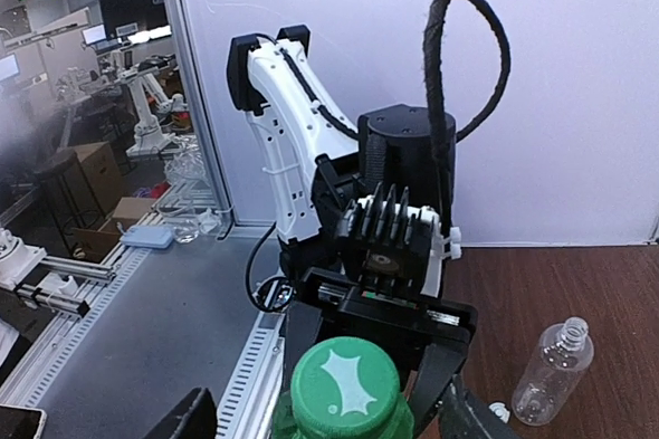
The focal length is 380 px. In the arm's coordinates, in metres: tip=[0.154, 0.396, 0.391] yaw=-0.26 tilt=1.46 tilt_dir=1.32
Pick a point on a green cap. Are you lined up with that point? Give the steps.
Green cap: at (345, 379)
Spot straight below the gripper: (328, 409)
Offset right in the picture ≈ 0.005 m
Offset up in the picture ≈ 0.003 m
Picture right, in the arm's axes = (cos(yaw), sin(yaw)) = (cos(-0.26), sin(-0.26)) = (0.966, -0.257)
Picture up, in the arm's axes = (-sin(yaw), cos(yaw)) = (0.257, 0.966)
Move = offset right * picture right + offset up * picture up = 0.005 * (0.966, -0.257) + 0.003 * (0.257, 0.966) = (0.006, 0.002) m
Target = tip + move = (0.154, 0.396) + (0.006, 0.002) = (0.160, 0.398) m
Length of the move = sqrt(0.006^2 + 0.002^2) = 0.006 m
Lined up (within 0.02 m)? 0.006 < 0.02, so yes
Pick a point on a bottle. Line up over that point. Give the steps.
Bottle: at (561, 359)
Spot straight below the gripper: (328, 409)
Offset right in the picture ≈ 0.226 m
Offset up in the picture ≈ 0.145 m
Picture right, in the arm's axes = (cos(yaw), sin(yaw)) = (cos(-0.26), sin(-0.26)) = (0.966, -0.257)
Picture up, in the arm's axes = (-sin(yaw), cos(yaw)) = (0.257, 0.966)
Move = offset right * picture right + offset up * picture up = 0.226 * (0.966, -0.257) + 0.145 * (0.257, 0.966) = (0.256, 0.082) m
Target = tip + move = (0.154, 0.396) + (0.256, 0.082) = (0.410, 0.478) m
Length of the move = sqrt(0.256^2 + 0.082^2) = 0.269 m
Lined up before the move (within 0.02 m)? 0.269 >= 0.02, so no
